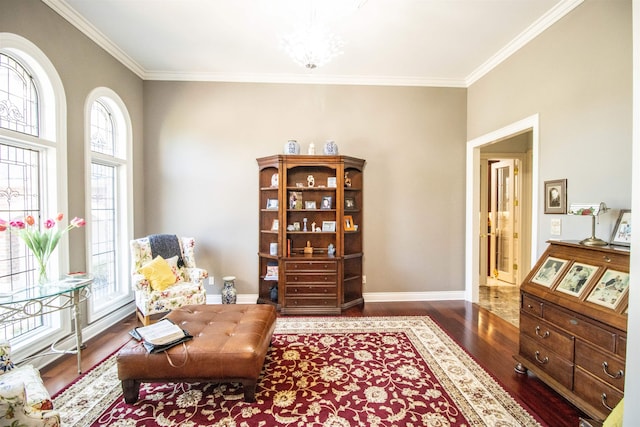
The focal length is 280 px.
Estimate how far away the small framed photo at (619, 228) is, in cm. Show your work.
Edge pixels: (624, 209), (619, 245)
Physical size ≈ 26.4 cm
Size in the image = √((624 - 619)² + (245 - 209)²) = 36 px
Distance = focal length · physical size / size in the image = 280 · 26.4 / 36 = 205.3 cm
